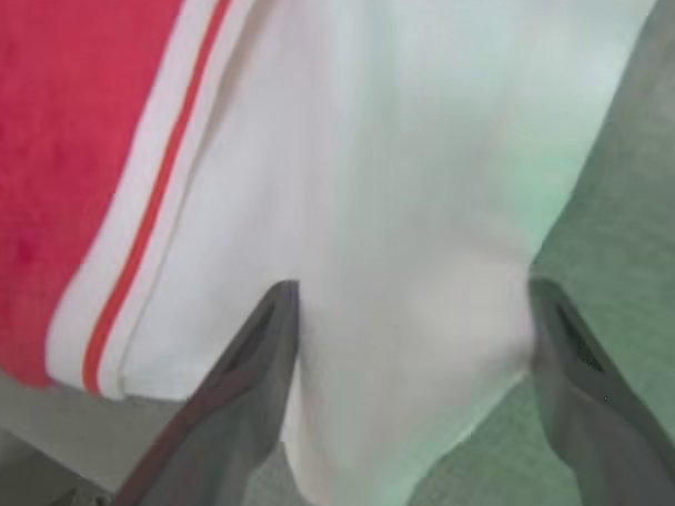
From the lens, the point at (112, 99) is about 4.8 inches away.
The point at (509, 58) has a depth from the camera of 3.7 inches.
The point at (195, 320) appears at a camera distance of 5.2 inches.
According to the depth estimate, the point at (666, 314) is 4.2 inches from the camera.
